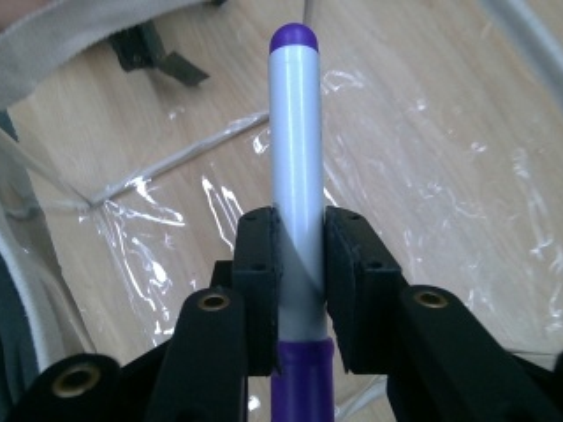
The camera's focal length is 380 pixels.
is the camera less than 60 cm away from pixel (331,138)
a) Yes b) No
a) Yes
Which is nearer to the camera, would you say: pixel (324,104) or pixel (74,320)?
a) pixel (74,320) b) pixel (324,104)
a) pixel (74,320)
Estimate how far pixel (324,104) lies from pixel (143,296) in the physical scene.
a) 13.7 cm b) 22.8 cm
b) 22.8 cm
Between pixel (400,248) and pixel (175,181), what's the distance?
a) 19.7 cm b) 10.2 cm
a) 19.7 cm
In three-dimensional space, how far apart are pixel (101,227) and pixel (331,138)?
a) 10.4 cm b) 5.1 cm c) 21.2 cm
c) 21.2 cm
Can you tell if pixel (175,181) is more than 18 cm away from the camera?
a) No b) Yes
b) Yes
